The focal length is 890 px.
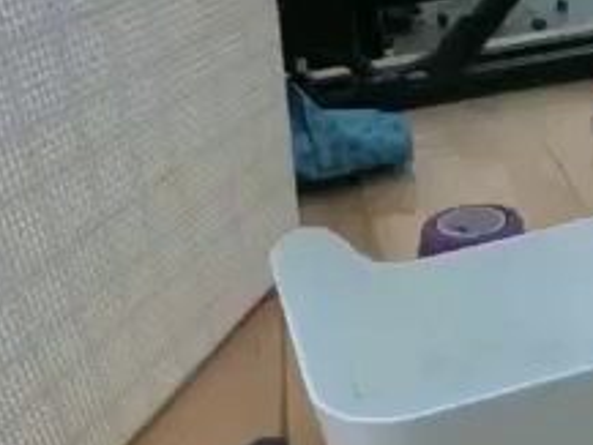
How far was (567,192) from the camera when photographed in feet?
1.733

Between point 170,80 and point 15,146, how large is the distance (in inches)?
3.44

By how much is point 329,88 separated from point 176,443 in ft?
1.467

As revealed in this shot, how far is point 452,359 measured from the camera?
0.367 metres

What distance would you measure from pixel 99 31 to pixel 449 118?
393mm

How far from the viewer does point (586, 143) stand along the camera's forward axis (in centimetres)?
59.7

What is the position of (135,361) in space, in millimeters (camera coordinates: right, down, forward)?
(-69, 61, 385)

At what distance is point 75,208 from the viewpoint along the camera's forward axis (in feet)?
1.145

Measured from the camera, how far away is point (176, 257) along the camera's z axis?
0.404m

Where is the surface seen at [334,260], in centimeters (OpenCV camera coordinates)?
(1.6, 1.5, 34.9)

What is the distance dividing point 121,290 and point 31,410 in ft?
0.209

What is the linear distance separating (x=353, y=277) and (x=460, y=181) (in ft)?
0.795

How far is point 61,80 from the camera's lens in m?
0.339

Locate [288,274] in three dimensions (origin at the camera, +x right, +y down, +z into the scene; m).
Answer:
(-0.002, 0.020, 0.334)

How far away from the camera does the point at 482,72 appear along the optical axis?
2.399 ft

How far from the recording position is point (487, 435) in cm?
22.5

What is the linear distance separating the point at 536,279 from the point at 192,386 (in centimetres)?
16.6

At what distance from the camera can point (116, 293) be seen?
0.372 meters
